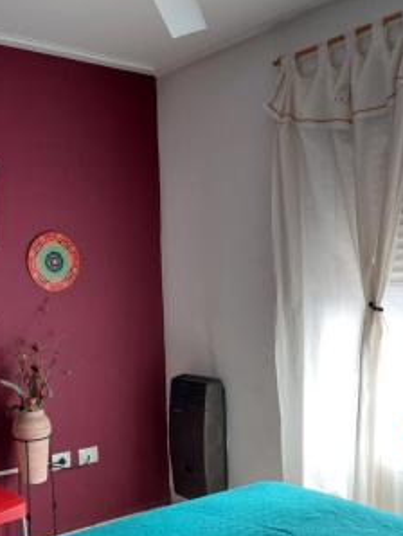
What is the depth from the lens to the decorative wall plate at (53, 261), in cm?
342.2
